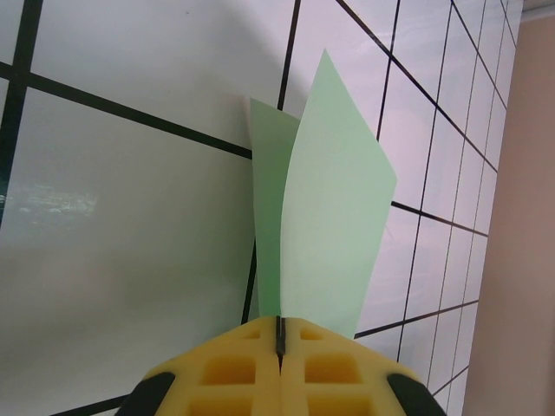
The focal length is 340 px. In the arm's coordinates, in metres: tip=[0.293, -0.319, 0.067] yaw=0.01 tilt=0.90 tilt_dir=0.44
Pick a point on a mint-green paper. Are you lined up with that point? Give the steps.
Mint-green paper: at (274, 127)
Going straight down, the gripper lands at: (168, 286)
Error right in the picture ≈ 0.056 m
Error up in the picture ≈ 0.063 m
Picture right, in the arm's axes = (cos(yaw), sin(yaw)) = (cos(0.01), sin(0.01)) = (1.000, 0.010)
Picture up, in the arm's axes = (-sin(yaw), cos(yaw)) = (-0.010, 1.000)
Move = error right · picture right + error up · picture up = 0.056 · (1.000, 0.010) + 0.063 · (-0.010, 1.000) = (0.055, 0.064) m
New position = tip + move = (0.293, -0.319) + (0.055, 0.064) = (0.348, -0.255) m
Distance to move = √(0.055² + 0.064²) = 0.084 m
Lined up (within 0.02 m)? 0.084 ≥ 0.02, so no
